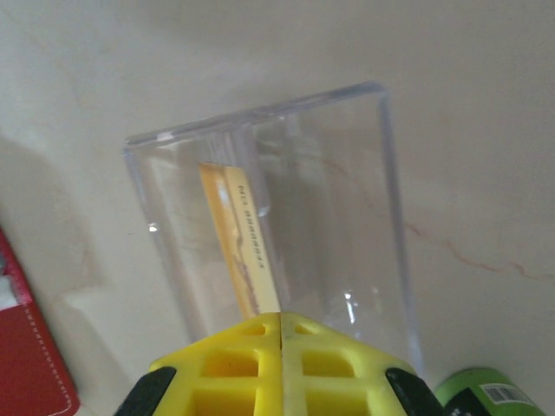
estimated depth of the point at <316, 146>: 14 centimeters
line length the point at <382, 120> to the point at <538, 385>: 17 centimeters
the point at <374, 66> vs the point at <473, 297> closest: The point at <374, 66>
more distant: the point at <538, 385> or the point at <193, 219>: The point at <538, 385>
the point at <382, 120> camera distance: 14 centimeters
